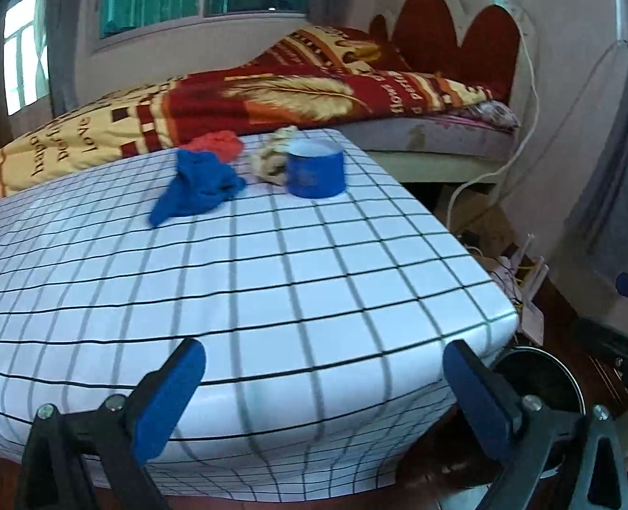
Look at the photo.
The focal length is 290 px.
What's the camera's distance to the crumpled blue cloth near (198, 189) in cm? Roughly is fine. 30
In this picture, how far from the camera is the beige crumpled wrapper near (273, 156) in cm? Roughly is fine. 36
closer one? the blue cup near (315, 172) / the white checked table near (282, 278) white checked table
